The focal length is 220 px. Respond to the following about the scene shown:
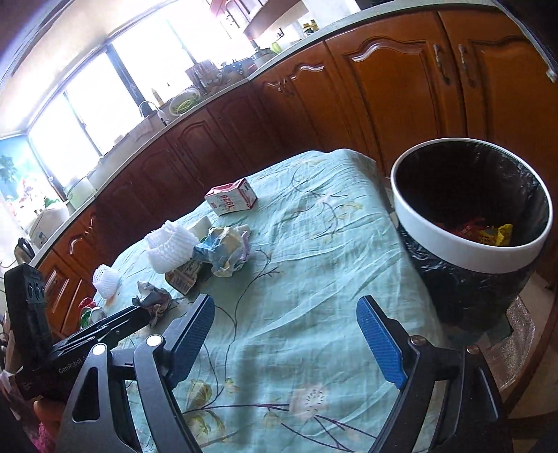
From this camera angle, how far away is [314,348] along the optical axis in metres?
0.152

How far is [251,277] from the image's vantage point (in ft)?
0.805

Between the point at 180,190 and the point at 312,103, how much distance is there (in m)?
1.097

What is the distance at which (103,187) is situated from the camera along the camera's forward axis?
3.723 ft

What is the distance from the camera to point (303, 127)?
1172 millimetres

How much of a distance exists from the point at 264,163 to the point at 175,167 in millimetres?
686

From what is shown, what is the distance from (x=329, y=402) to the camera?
0.383 feet

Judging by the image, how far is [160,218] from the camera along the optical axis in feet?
4.767

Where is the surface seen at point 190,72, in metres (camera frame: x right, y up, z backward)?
(-0.807, 1.455, -1.318)

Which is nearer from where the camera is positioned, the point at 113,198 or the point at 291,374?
the point at 291,374

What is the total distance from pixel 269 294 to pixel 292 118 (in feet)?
4.163

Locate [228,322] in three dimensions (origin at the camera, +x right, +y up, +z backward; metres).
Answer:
(-0.059, -0.089, -0.212)

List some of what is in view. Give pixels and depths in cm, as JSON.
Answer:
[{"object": "small carton", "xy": [230, 200], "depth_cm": 37.3}, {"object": "bin", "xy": [467, 251], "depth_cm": 11.7}]

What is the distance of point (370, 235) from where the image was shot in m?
0.204

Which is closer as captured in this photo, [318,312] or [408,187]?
[318,312]

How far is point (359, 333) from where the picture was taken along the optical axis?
14.5cm

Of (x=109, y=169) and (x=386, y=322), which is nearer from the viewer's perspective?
(x=386, y=322)

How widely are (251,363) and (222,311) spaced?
0.083 metres
